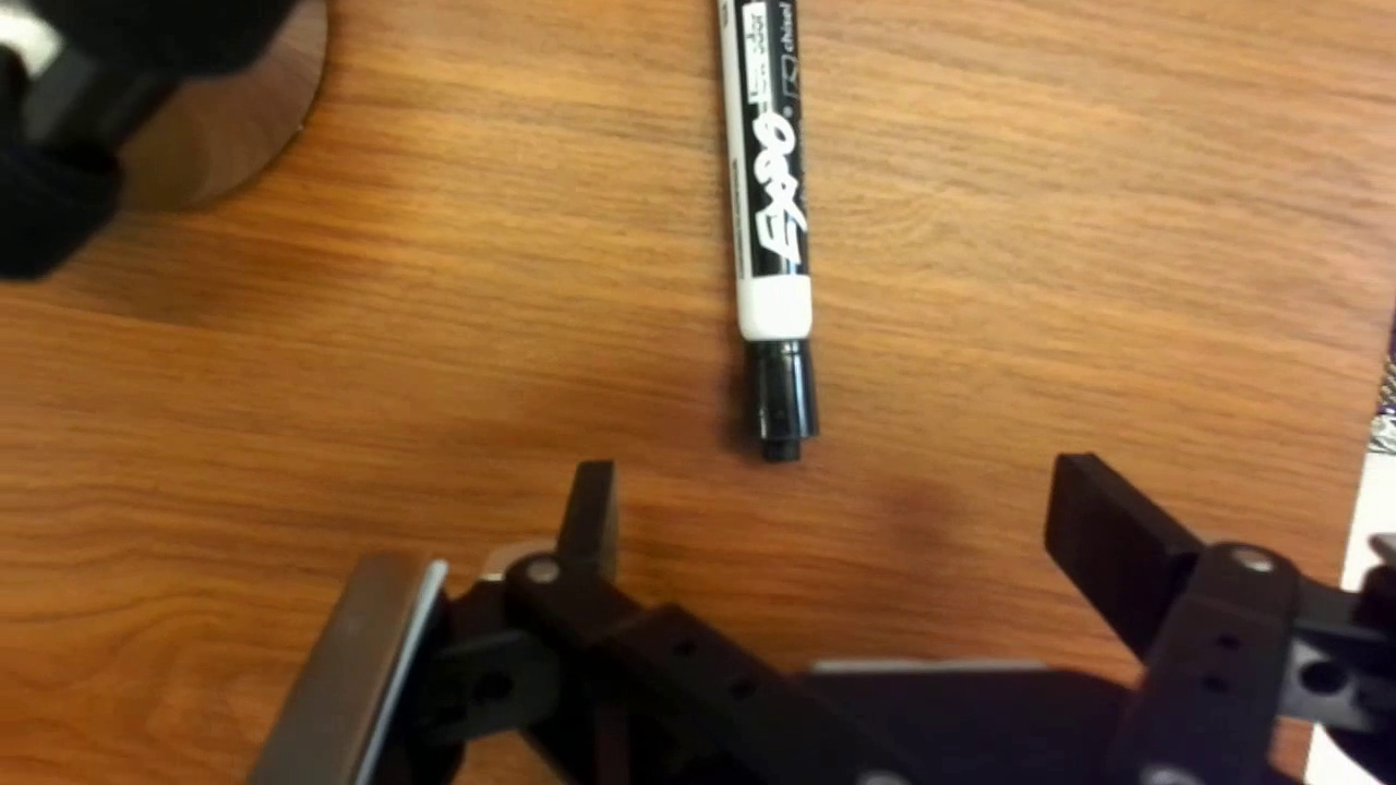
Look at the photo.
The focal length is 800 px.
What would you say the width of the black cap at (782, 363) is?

15 mm

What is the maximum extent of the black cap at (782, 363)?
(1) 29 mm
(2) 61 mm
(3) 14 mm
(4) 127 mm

(1)

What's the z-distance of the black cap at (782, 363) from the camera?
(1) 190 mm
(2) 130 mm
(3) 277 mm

(1)

